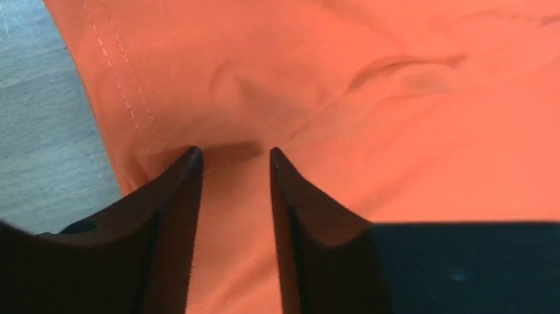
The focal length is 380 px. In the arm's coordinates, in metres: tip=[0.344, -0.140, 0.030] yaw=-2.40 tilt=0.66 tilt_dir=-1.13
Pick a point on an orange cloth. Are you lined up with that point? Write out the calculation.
Orange cloth: at (361, 23)
Going straight down, the gripper lands at: (230, 148)
Offset right in the image ≈ 0.054 m
Offset up in the image ≈ 0.048 m
Image right, in the arm's axes = (cos(yaw), sin(yaw)) = (cos(-2.40), sin(-2.40)) = (-0.737, -0.675)
Image up, in the arm's axes = (-sin(yaw), cos(yaw)) = (0.675, -0.737)
Move = offset right * image right + offset up * image up = 0.054 * (-0.737, -0.675) + 0.048 * (0.675, -0.737) = (-0.007, -0.072) m
New position = tip + move = (0.344, -0.140) + (-0.007, -0.072) = (0.337, -0.212) m
Length of the move = sqrt((-0.007)^2 + (-0.072)^2) = 0.072 m
Lined up (within 0.02 m)? 0.072 >= 0.02, so no
